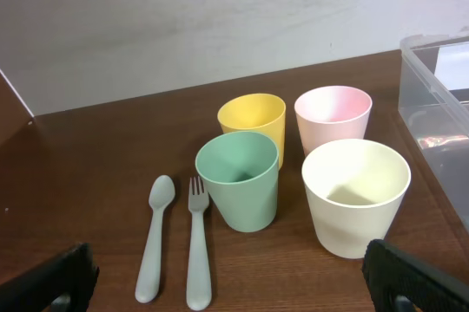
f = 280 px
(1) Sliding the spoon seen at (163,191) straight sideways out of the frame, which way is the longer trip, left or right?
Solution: Right.
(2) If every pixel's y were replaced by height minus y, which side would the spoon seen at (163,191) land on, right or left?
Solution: Left.
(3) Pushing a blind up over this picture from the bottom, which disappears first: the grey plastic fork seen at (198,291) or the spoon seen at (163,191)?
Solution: The grey plastic fork.
